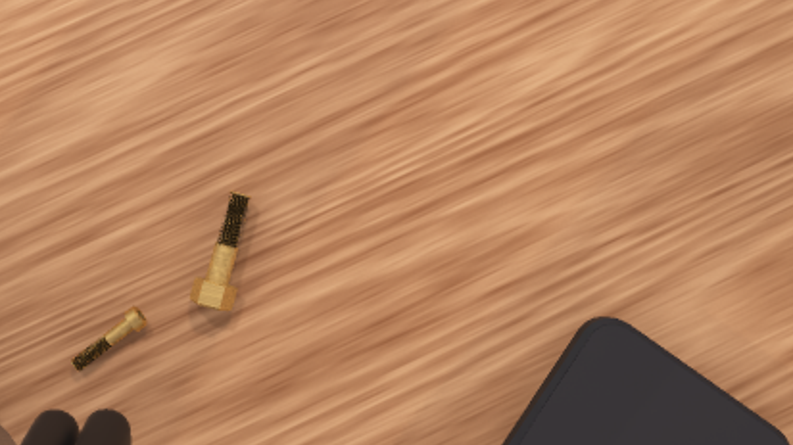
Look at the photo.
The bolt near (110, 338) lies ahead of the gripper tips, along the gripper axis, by 5 inches.
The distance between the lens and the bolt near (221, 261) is 10 inches.
